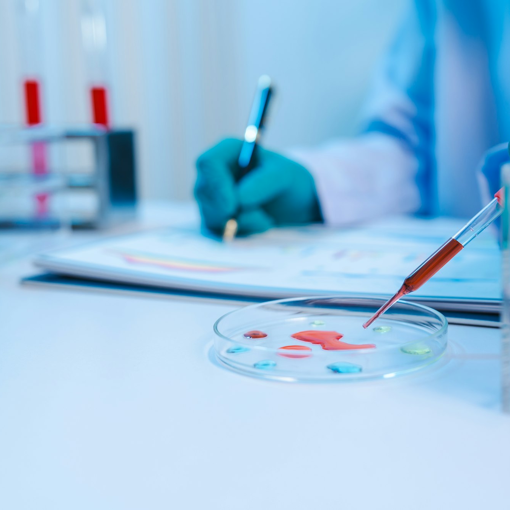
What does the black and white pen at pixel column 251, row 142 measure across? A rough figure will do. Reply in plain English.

Approximately 1 cm.

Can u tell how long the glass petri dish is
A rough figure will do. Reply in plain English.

My estimate is 10 cm.

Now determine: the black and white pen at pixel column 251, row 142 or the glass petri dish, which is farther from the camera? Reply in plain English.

It's the black and white pen.

